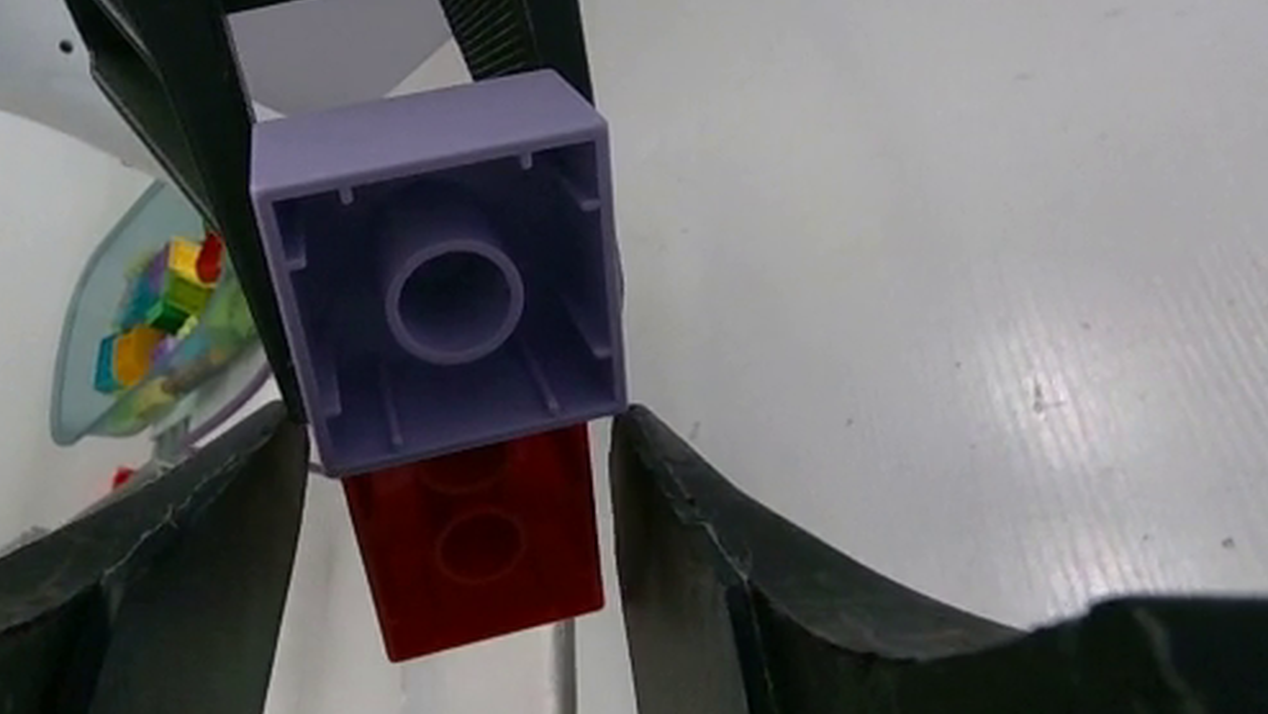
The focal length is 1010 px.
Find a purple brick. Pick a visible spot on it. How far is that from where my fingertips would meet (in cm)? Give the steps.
Where the fingertips would meet: at (456, 418), depth ≈ 14.9 cm
Purple brick: at (435, 222), depth ≈ 9.1 cm
Ahead = object depth − fingertip depth = 9.1 − 14.9 = -5.8 cm
Right of the fingertips ≈ 0.0 cm
Down from the fingertips ≈ -2.5 cm
Total distance = √(ahead² + right² + down²) = √((-5.8)² + 0.0² + (-2.5)²) = 6.3 cm
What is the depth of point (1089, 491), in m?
0.34
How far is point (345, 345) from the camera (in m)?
0.10
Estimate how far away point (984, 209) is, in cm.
40.9
